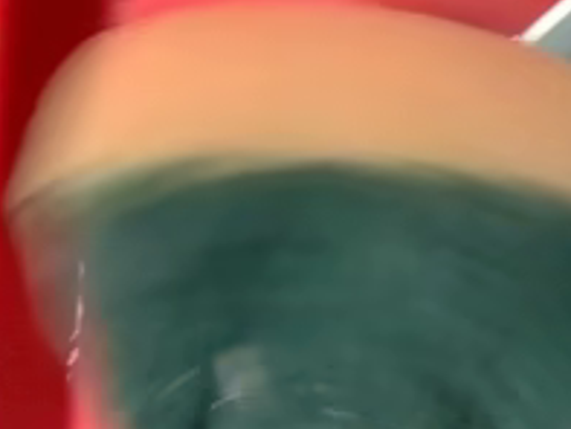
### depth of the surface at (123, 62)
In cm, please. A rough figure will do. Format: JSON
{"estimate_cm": 12}

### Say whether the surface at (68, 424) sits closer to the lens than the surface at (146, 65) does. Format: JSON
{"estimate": false}

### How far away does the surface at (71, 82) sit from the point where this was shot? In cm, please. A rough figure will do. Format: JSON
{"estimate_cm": 12}

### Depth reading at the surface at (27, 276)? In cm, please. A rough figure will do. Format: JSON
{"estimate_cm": 13}

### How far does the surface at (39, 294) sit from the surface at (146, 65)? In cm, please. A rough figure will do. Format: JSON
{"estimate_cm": 4}

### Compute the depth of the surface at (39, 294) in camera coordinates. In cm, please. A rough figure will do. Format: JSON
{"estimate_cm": 13}

